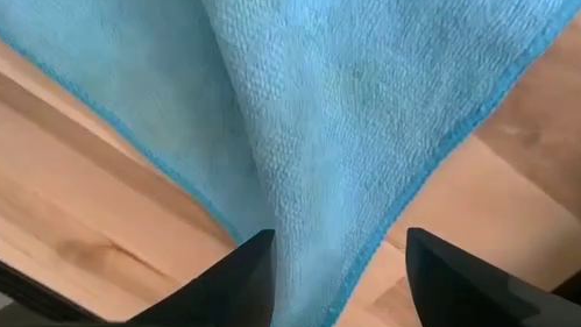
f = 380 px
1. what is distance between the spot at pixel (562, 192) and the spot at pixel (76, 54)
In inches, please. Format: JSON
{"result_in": 7.1}
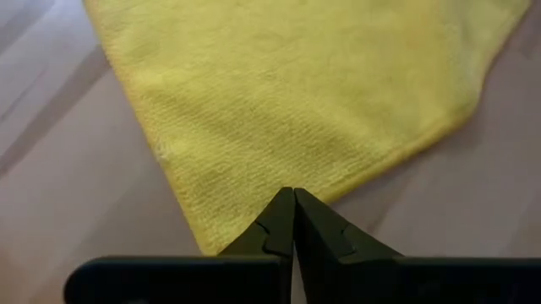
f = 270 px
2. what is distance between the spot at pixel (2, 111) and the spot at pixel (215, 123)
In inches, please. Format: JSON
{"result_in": 3.2}
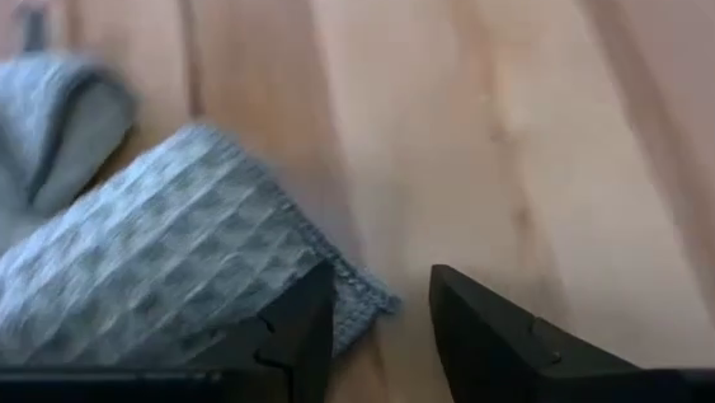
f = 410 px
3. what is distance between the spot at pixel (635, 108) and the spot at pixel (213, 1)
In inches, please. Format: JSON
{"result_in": 5.3}
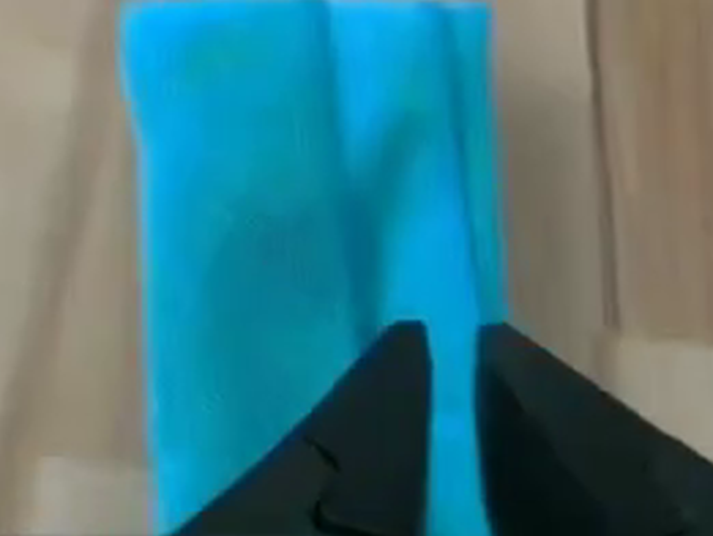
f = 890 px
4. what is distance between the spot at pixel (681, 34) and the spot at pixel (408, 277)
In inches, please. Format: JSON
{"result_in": 5.0}
